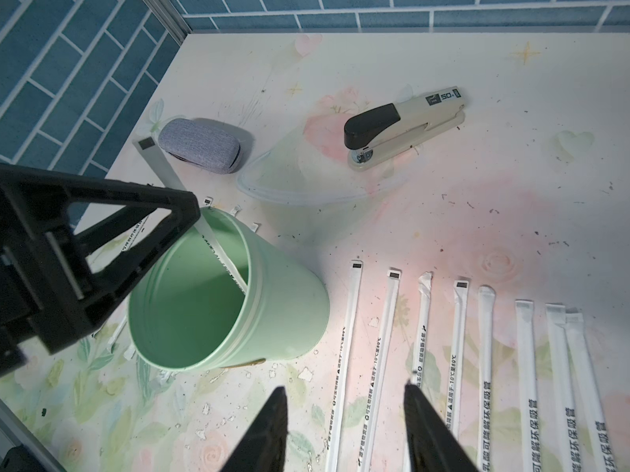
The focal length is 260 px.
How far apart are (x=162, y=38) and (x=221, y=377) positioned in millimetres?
694

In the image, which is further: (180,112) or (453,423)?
(180,112)

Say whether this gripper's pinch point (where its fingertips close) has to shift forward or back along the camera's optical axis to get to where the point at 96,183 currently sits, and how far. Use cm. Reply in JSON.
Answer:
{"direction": "forward", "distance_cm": 5.2}

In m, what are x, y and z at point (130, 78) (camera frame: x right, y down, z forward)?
(-0.387, -0.310, 0.612)

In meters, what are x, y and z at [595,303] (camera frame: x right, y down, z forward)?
(0.262, 0.059, 0.223)

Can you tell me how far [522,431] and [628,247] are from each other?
0.632ft

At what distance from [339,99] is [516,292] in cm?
34.1

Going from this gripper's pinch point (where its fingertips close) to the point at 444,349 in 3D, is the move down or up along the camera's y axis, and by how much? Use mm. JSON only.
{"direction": "down", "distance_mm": 54}

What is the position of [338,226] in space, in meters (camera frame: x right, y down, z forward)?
(0.032, -0.011, 0.344)

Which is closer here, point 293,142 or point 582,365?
point 582,365

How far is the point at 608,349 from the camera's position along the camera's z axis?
0.688 ft

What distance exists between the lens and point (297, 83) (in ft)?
1.514

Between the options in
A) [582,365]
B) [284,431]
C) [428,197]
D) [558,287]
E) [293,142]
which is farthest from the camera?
[293,142]

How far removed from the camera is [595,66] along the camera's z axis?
0.296m

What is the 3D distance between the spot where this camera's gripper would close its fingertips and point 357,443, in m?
0.217

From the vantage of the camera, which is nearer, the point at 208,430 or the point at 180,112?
the point at 208,430

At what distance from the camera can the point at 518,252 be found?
0.260 m

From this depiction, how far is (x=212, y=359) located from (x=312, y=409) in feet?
0.540

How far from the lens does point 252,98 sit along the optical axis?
0.487m

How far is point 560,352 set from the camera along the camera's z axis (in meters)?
0.221

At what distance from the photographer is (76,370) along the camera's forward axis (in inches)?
16.35

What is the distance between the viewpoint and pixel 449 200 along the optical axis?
30.4 cm

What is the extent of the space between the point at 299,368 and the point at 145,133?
0.526m

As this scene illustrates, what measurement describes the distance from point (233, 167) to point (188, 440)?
1.128ft

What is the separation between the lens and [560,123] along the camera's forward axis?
0.948 ft

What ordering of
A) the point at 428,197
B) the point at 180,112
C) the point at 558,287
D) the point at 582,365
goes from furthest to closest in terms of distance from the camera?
the point at 180,112 → the point at 428,197 → the point at 558,287 → the point at 582,365

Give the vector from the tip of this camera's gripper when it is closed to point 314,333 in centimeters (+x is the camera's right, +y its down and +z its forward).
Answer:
(-0.9, 4.4, 19.1)
